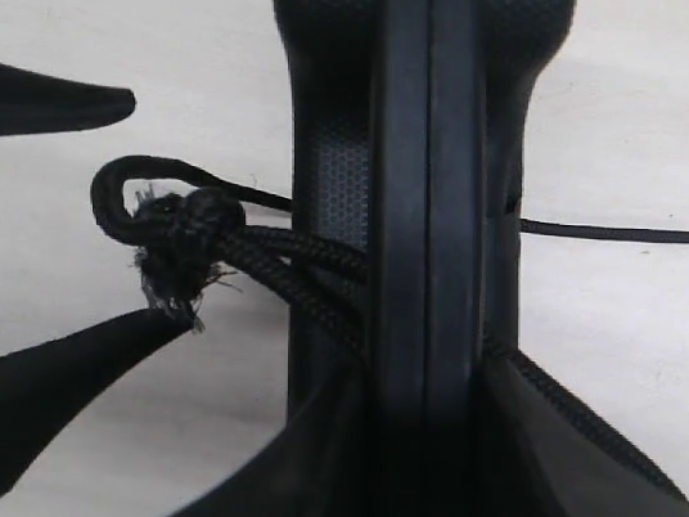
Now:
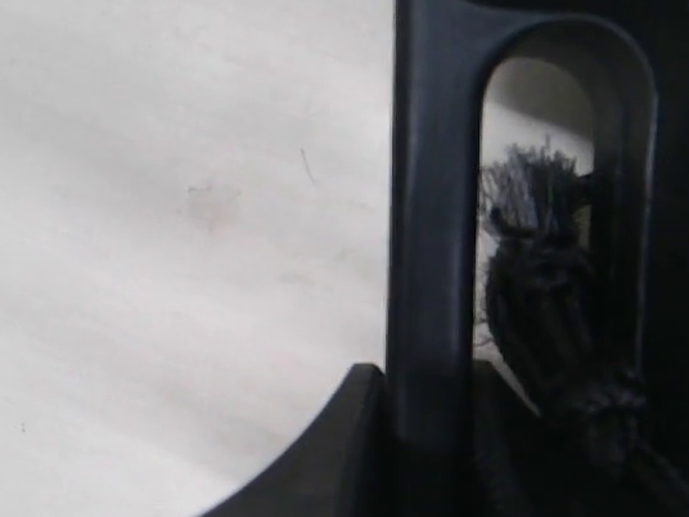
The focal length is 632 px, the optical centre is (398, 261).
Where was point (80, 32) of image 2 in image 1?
out of view
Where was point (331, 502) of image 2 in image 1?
on the gripper
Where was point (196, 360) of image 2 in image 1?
out of view
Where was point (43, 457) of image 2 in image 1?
out of view
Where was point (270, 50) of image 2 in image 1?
out of view
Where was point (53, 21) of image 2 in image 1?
out of view
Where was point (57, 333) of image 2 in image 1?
out of view
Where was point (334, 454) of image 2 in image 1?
on the gripper
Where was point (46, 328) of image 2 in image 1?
out of view
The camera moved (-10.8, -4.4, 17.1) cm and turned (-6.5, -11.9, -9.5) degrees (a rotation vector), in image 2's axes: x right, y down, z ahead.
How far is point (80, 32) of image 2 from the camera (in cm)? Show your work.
In image 1: out of view, so can't triangulate
Depth by eye ≈ 21.3 cm
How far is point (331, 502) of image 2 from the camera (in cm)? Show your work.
In image 1: it moves with the camera, so can't triangulate
Depth by eye ≈ 7.7 cm
